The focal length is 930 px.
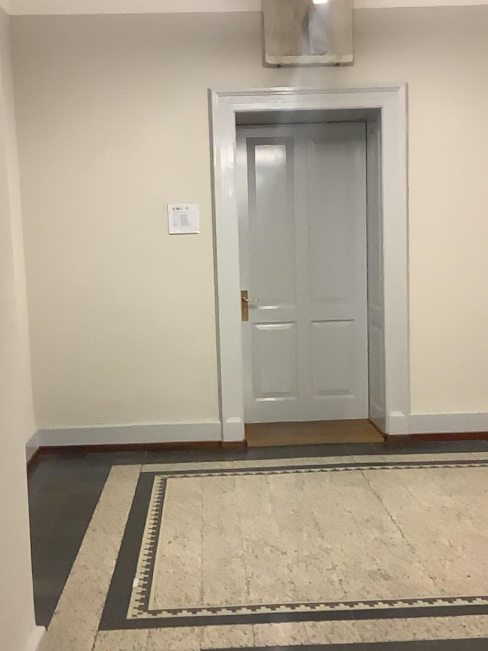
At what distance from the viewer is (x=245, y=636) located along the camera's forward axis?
3.46m

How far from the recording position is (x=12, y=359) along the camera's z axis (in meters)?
2.90

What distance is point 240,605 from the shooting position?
3746 millimetres

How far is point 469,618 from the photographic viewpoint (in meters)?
3.58

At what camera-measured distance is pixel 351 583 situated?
3954 millimetres

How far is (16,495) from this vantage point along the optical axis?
286 cm
